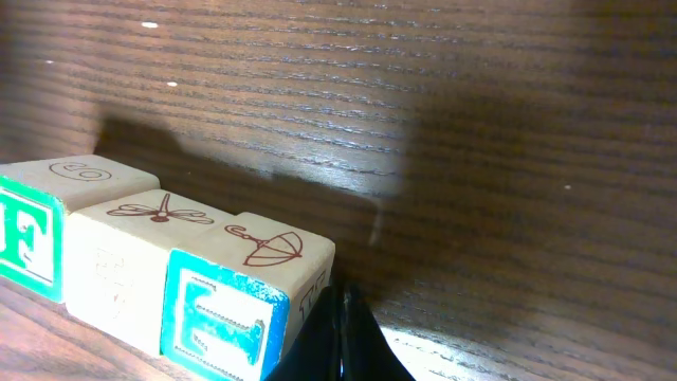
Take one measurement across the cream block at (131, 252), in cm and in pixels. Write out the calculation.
Real size ≈ 4.0 cm
Edge pixels: (92, 325), (164, 191)
Size in pixels = sqrt((164 - 92)^2 + (325 - 191)^2) = 152 px
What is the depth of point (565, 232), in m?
0.077
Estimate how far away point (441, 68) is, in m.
0.078
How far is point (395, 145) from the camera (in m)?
0.085
